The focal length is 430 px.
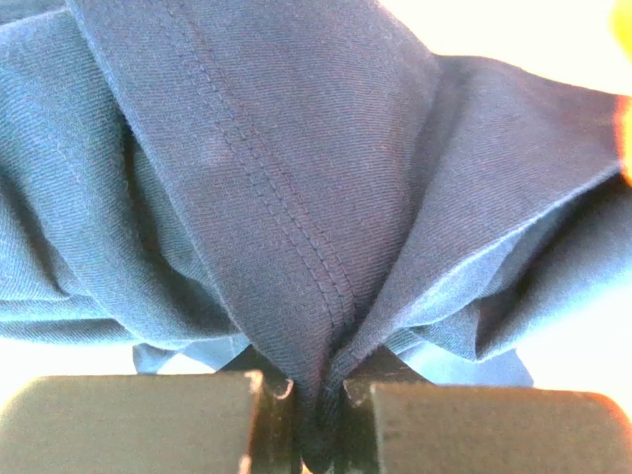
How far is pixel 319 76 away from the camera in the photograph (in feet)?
0.350

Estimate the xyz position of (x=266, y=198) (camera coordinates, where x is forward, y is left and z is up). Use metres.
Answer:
(0.091, 0.010, 0.008)

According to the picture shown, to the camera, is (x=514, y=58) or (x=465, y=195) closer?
(x=465, y=195)

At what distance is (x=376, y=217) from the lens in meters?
0.098

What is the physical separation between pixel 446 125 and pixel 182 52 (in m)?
0.071

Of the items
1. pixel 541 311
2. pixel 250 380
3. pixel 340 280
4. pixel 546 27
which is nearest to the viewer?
pixel 250 380

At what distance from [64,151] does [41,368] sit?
0.183m

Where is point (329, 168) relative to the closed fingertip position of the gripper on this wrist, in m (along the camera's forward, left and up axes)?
(-0.050, -0.002, 0.036)

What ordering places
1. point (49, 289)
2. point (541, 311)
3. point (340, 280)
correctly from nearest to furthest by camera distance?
point (340, 280) → point (49, 289) → point (541, 311)

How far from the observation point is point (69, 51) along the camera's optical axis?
9.8 centimetres

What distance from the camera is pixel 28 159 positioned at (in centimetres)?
10.0

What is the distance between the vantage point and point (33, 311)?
120mm

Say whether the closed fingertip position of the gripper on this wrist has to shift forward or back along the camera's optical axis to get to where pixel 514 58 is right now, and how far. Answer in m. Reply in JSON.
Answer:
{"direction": "forward", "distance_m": 0.120}

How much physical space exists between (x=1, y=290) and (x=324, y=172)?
86mm

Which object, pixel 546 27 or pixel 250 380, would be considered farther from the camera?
pixel 546 27

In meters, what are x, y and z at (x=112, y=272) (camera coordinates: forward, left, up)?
(0.106, 0.050, -0.009)

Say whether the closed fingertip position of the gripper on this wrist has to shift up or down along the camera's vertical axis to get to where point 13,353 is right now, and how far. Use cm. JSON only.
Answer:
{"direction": "down", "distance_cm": 4.1}

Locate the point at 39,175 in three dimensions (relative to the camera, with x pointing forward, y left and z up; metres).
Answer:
(0.101, 0.065, 0.014)

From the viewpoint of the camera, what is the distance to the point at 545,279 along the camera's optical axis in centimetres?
13.4

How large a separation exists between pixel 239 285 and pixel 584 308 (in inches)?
4.25

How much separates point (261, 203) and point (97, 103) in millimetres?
46

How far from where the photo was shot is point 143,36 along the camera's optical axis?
0.319 feet

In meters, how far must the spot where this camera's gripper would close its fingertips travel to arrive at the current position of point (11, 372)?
0.187

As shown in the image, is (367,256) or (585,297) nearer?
(367,256)

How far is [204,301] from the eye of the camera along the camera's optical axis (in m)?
0.118

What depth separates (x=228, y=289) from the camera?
3.36 inches

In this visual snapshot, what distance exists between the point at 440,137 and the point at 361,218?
3.8 centimetres
